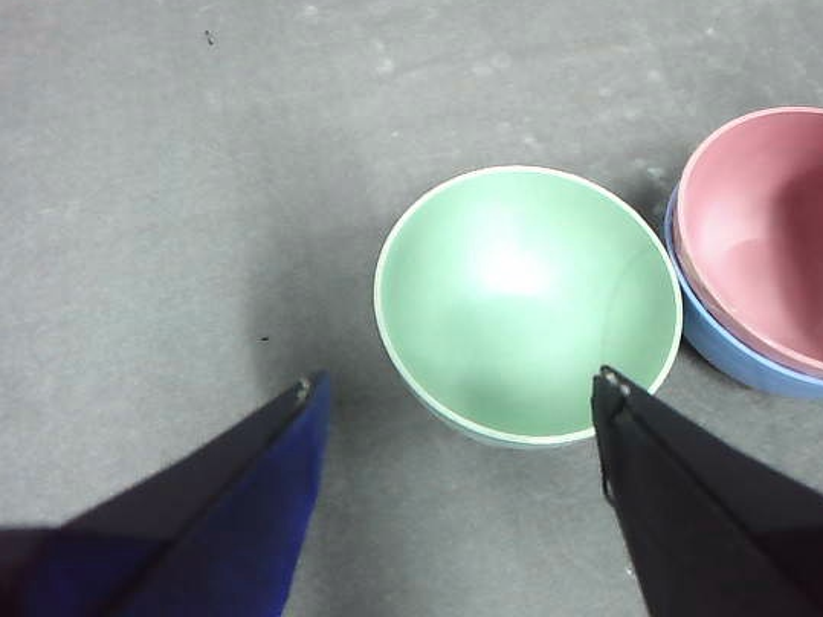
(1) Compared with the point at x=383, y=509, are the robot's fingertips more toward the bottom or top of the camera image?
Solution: top
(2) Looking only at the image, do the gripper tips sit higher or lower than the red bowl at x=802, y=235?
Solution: lower
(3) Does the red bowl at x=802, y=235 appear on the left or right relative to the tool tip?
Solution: right
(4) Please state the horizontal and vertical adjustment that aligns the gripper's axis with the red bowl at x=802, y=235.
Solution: right: 0.206 m, down: 0.068 m
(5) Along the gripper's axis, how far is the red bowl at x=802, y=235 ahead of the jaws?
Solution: 0.286 m
